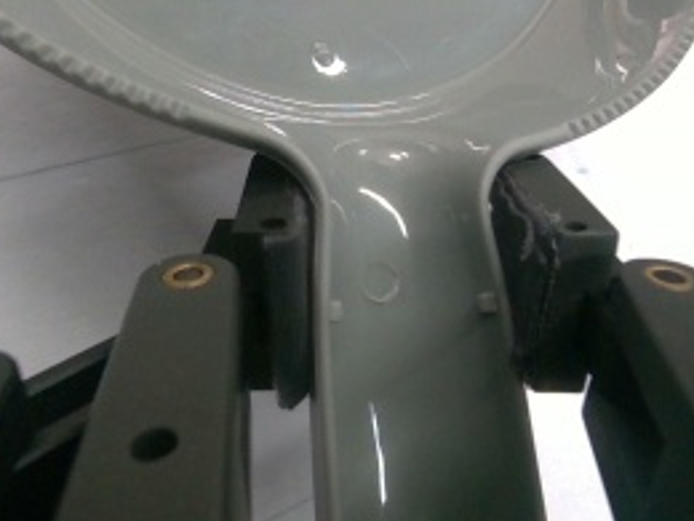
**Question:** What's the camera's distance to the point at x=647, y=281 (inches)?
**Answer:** 3.0

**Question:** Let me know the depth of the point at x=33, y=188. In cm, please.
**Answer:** 13.4

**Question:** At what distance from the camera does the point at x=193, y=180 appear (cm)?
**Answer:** 14.7

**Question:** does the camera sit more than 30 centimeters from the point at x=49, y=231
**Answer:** no

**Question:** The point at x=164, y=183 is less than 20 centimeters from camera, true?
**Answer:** yes

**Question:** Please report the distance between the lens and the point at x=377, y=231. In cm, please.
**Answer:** 9.6

